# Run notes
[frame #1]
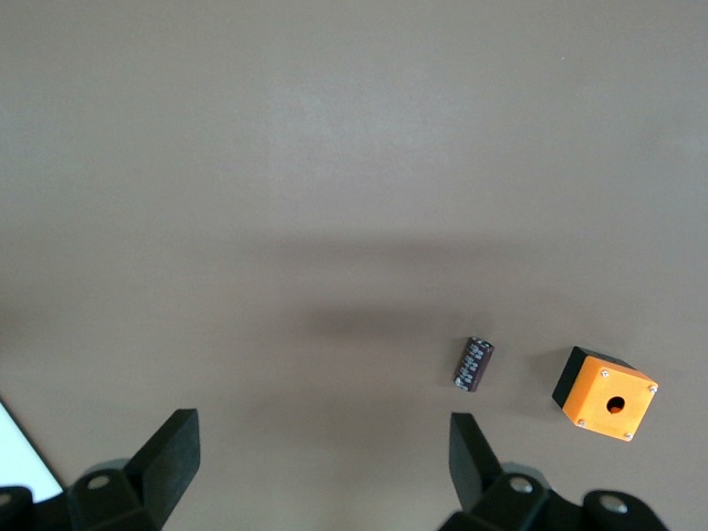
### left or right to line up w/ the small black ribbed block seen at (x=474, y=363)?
Right.

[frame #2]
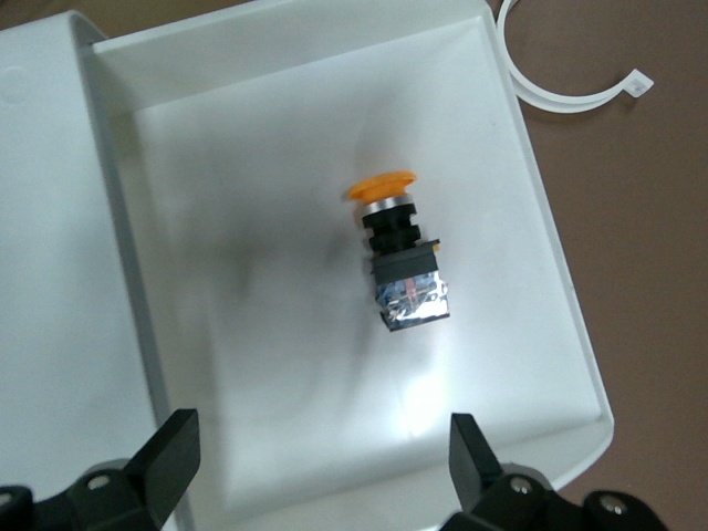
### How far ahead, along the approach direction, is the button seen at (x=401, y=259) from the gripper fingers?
6.8 cm.

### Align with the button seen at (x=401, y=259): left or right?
Right.

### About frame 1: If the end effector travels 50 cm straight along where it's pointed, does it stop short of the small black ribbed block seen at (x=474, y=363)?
No.

